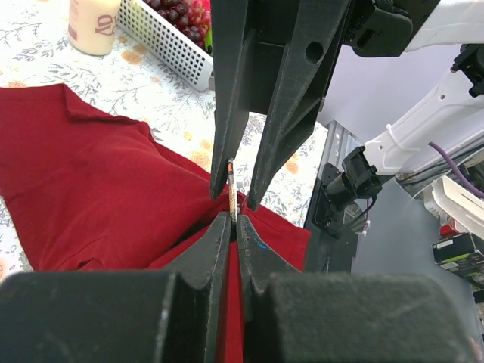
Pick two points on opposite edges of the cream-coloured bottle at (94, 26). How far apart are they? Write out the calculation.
Real span ~ 7.5 cm
Edges: (69, 25), (114, 28)
Apparent span = sqrt((114 - 69)**2 + (28 - 25)**2) = 45 px
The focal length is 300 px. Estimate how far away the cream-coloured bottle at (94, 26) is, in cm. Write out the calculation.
Depth = focal length * real span / apparent span = 300 * 7.5 / 45 = 50.0 cm
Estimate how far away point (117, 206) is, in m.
0.416
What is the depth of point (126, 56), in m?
0.593
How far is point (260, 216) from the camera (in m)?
0.533
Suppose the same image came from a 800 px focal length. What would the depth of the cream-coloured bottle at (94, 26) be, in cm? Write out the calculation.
Depth = focal length * real span / apparent span = 800 * 7.5 / 45 = 133.3 cm
